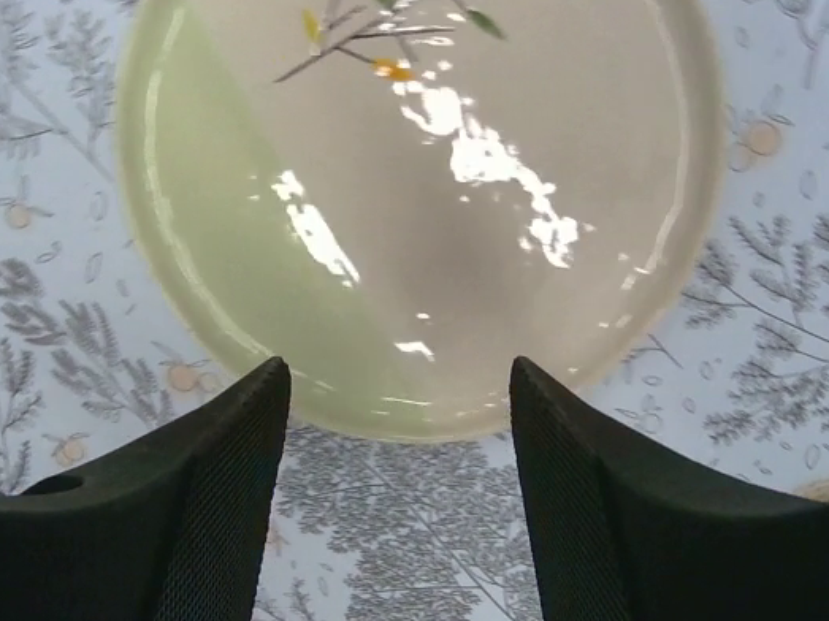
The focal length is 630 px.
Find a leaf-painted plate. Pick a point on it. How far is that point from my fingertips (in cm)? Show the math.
Where the fingertips would meet: at (397, 370), depth ≈ 14.9 cm
Leaf-painted plate: at (422, 132), depth ≈ 22.2 cm
Forward = object depth - fingertip depth = 22.2 - 14.9 = 7.3 cm
Right of the fingertips ≈ 0.8 cm
Down from the fingertips ≈ -7.5 cm
Straight-line distance = √(forward² + right² + down²) = √(7.3² + 0.8² + (-7.5)²) = 10.5 cm
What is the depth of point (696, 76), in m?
0.217
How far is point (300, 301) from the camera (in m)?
0.242
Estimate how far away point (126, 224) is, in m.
0.239
